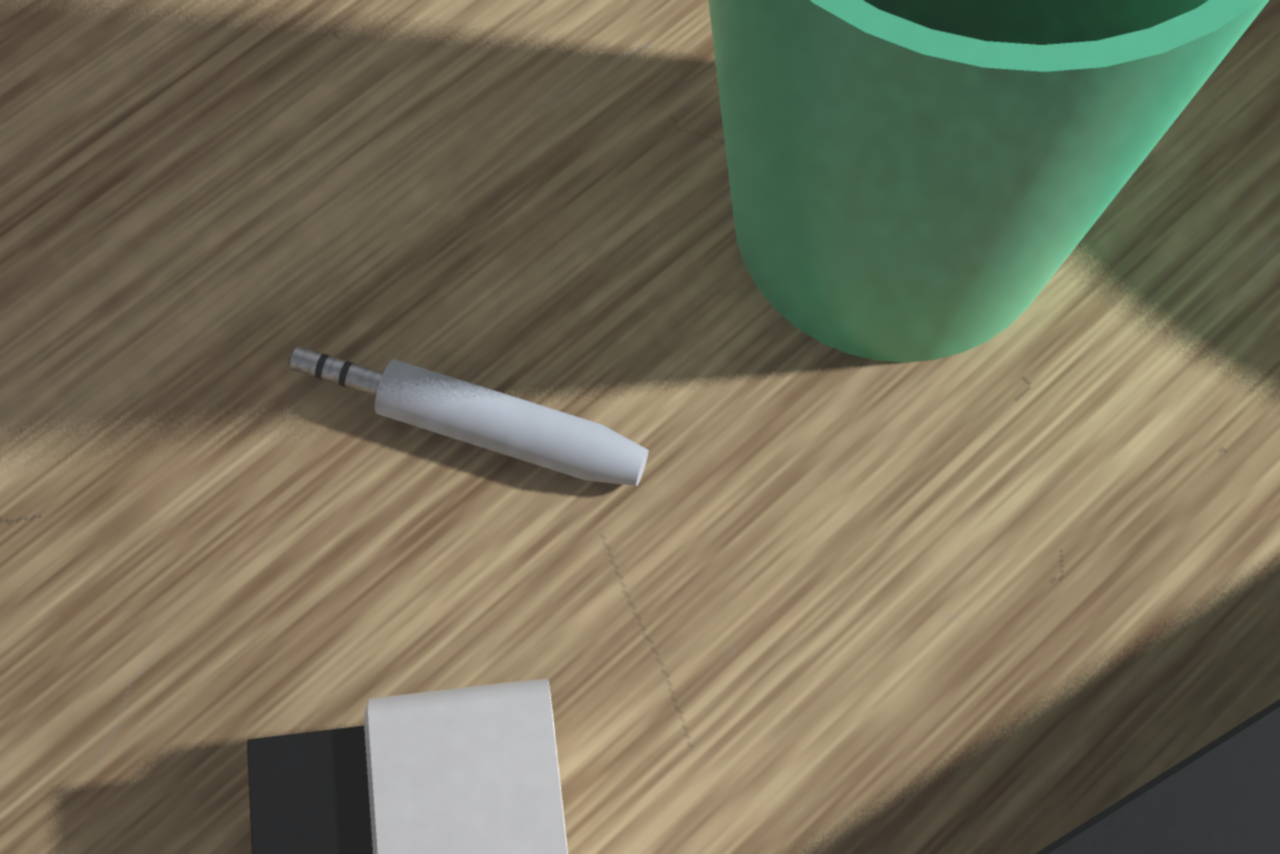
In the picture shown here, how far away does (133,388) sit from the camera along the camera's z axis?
26.2 centimetres

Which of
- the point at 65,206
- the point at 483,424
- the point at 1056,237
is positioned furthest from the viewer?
the point at 65,206

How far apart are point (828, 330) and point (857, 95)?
0.071 metres

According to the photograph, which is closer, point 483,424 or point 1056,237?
point 1056,237

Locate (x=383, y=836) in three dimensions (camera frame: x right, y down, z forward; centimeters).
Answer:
(-3.0, 4.8, 22.0)

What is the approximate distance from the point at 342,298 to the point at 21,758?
0.250 ft

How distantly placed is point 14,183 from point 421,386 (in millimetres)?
72

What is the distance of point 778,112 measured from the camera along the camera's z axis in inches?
8.26

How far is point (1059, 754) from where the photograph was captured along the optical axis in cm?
24.4

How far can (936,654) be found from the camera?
0.816 feet

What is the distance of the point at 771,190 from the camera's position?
231 mm

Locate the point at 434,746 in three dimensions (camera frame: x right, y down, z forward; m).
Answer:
(-0.025, 0.038, 0.225)

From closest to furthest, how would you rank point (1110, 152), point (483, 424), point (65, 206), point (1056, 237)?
point (1110, 152), point (1056, 237), point (483, 424), point (65, 206)

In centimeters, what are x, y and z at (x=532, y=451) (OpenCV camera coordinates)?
(-1.4, 0.3, 25.3)

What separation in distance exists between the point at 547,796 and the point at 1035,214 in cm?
8.9

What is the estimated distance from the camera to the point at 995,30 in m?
0.263

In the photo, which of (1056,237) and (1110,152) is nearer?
(1110,152)

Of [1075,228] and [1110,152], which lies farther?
[1075,228]

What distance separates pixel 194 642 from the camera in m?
0.248

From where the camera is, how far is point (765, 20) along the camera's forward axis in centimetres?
19.4

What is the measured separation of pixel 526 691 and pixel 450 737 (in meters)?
0.011

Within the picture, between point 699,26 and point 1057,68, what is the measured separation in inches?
4.53

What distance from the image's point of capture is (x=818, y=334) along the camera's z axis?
26.4 centimetres
